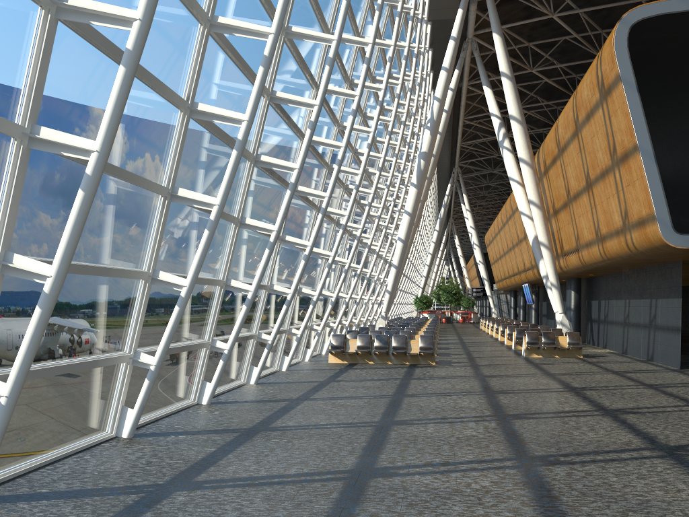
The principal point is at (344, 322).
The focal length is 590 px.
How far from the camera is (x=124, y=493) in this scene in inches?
220

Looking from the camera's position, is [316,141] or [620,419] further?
[316,141]

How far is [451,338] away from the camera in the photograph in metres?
31.6

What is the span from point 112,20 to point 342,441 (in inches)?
209

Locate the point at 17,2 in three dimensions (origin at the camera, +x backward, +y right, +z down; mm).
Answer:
(-4721, -2605, -2550)

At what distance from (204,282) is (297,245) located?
150 inches

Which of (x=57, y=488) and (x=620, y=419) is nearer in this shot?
(x=57, y=488)

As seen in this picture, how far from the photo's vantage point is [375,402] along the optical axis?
10.8m

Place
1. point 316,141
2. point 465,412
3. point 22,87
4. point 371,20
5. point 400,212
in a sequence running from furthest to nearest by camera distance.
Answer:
1. point 400,212
2. point 371,20
3. point 316,141
4. point 465,412
5. point 22,87

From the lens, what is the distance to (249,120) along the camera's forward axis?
24.7ft

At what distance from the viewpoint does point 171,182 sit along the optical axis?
7708mm

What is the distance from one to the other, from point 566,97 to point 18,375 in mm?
48447

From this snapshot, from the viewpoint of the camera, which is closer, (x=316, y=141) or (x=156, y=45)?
(x=156, y=45)

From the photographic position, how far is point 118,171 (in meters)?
6.52

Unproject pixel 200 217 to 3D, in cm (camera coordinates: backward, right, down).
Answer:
(-900, -219, -159)

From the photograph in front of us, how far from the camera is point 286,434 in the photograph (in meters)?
8.16

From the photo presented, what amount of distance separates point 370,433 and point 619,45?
10849 millimetres

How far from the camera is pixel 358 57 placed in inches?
629

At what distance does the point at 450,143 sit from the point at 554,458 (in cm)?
4163

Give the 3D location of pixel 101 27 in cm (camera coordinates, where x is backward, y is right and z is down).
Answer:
(-576, -236, -286)

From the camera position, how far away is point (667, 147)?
60.9ft

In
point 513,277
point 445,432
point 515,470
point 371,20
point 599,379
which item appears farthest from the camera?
point 513,277

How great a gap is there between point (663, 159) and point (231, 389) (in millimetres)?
15246
